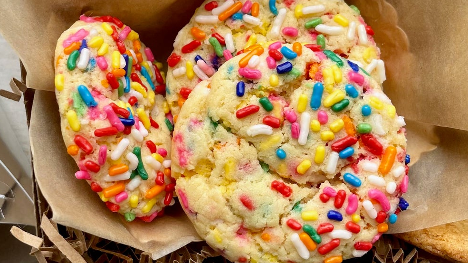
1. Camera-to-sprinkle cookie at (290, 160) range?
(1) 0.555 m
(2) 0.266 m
(2) 0.266 m
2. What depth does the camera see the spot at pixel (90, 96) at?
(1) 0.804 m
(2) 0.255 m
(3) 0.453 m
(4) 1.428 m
(2) 0.255 m
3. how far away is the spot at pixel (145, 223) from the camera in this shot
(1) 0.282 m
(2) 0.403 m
(1) 0.282 m
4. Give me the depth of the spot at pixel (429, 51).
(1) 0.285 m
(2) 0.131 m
(1) 0.285 m
